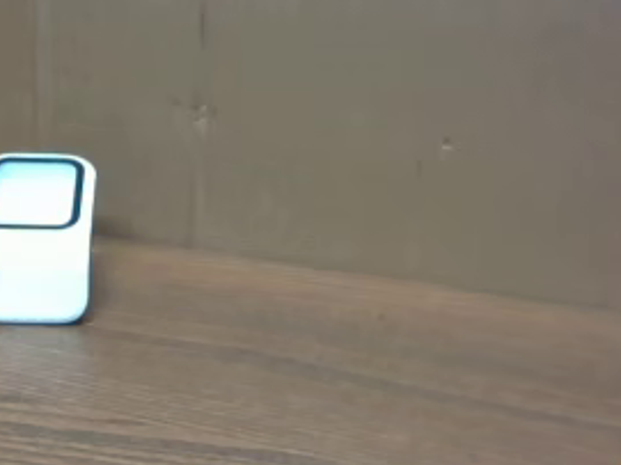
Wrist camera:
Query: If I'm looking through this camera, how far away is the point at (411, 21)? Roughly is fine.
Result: About 57 centimeters.
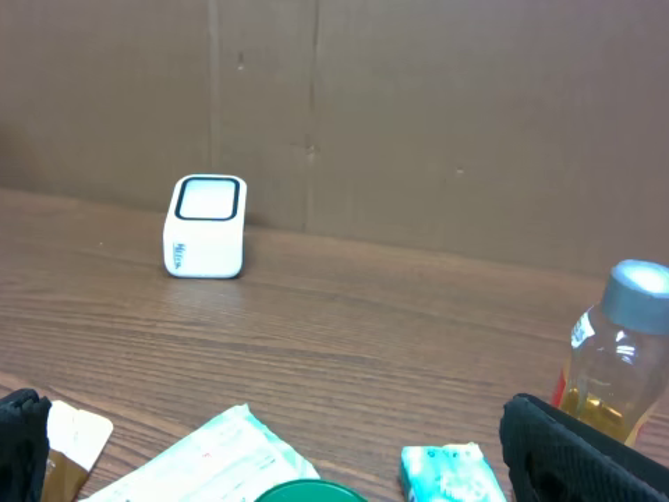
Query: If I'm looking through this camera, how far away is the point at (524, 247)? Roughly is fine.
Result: About 60 centimeters.
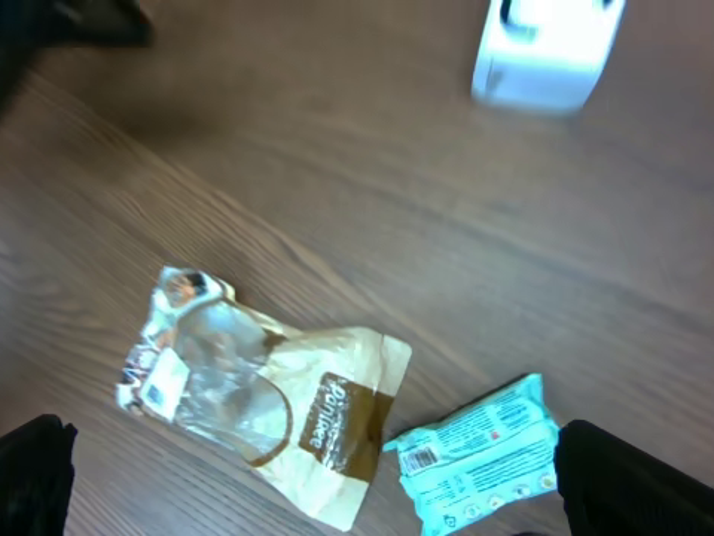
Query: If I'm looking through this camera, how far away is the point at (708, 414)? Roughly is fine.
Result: About 36 centimeters.
